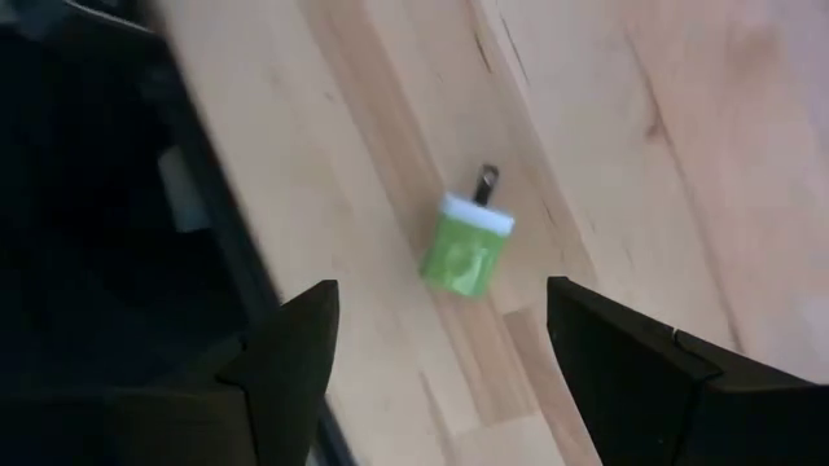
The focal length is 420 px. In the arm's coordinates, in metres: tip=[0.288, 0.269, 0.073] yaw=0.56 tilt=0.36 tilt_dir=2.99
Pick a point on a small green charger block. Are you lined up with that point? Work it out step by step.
Small green charger block: at (473, 232)
Spot straight below the gripper: (479, 260)
Error right in the picture ≈ -0.002 m
Error up in the picture ≈ 0.010 m
Picture right, in the arm's axes = (cos(yaw), sin(yaw)) = (cos(0.56), sin(0.56)) = (0.847, 0.531)
Picture up, in the arm's axes = (-sin(yaw), cos(yaw)) = (-0.531, 0.847)
Move = error right × picture right + error up × picture up = -0.002 × (0.847, 0.531) + 0.010 × (-0.531, 0.847) = (-0.007, 0.007) m
Goal = tip + move = (0.288, 0.269) + (-0.007, 0.007) = (0.281, 0.276) m
Distance to move = √((-0.007)² + 0.007²) = 0.010 m
Lined up (within 0.02 m)? 0.010 < 0.02, so yes
